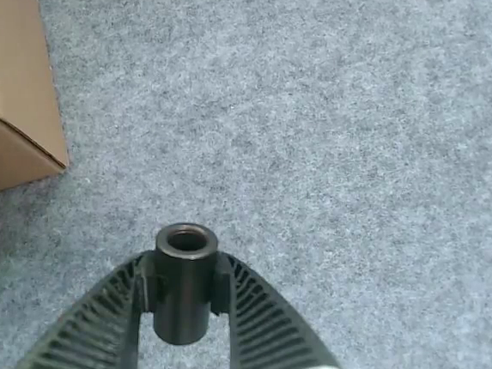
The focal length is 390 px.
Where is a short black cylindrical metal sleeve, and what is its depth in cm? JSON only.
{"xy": [185, 253], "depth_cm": 11.3}
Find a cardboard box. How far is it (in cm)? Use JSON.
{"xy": [10, 150], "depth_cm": 16.9}
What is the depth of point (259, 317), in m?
0.097
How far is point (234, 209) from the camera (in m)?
0.199
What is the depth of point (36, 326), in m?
0.189
